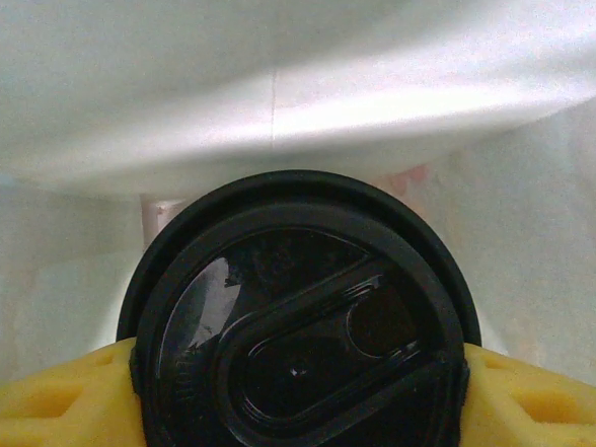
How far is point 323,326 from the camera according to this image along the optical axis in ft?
0.28

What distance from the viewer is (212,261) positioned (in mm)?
83

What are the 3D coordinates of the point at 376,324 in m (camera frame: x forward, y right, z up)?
(0.084, 0.017, -0.022)

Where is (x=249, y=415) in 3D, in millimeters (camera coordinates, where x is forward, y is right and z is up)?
(81, -10, -40)

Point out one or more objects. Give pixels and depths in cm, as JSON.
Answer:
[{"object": "takeout coffee", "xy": [295, 317], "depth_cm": 8.2}]

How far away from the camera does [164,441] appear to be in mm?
81

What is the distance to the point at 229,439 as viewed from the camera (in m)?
0.08

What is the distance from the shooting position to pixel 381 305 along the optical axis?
8.4cm

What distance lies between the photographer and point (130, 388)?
3.11 inches

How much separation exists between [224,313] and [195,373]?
0.54 inches

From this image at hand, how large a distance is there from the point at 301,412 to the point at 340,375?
0.01 m

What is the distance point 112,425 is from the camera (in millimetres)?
71

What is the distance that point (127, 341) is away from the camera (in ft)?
0.29

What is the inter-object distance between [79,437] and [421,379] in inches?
2.44
